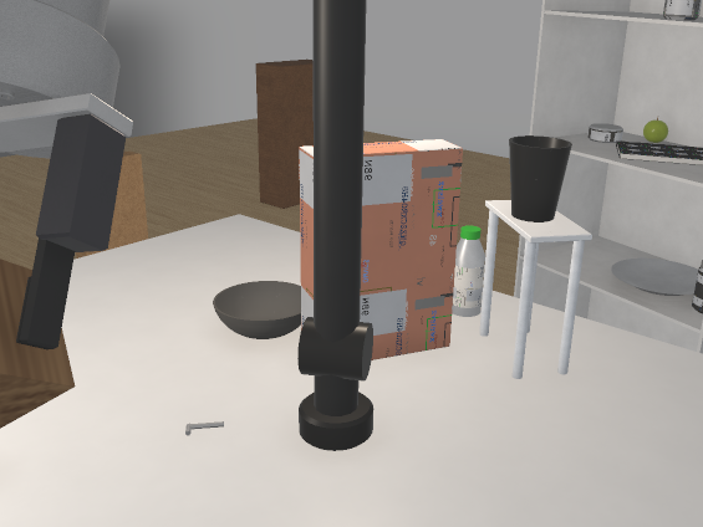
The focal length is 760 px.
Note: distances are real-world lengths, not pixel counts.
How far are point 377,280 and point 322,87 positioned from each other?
0.33m

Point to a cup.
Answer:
[536,175]

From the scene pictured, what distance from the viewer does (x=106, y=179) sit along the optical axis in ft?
0.83

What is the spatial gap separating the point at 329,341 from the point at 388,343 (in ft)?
0.78

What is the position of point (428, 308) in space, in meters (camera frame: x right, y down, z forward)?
(0.105, 0.062, 1.023)

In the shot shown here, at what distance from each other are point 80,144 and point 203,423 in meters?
0.66

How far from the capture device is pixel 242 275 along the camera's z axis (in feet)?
4.28

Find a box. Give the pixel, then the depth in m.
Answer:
(398,242), 0.971 m

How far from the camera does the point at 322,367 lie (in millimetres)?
799

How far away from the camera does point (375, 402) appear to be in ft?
3.02

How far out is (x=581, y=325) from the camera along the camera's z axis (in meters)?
1.13

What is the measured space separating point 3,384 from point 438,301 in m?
0.82

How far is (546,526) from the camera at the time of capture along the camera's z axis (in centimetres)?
70.7

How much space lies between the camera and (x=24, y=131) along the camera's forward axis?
0.27 meters

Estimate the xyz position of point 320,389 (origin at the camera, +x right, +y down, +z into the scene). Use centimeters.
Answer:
(-3.3, 13.6, 82.1)

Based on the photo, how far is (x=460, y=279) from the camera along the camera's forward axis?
1.13 meters

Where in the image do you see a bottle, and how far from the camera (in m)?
(468, 274), 1.127 m
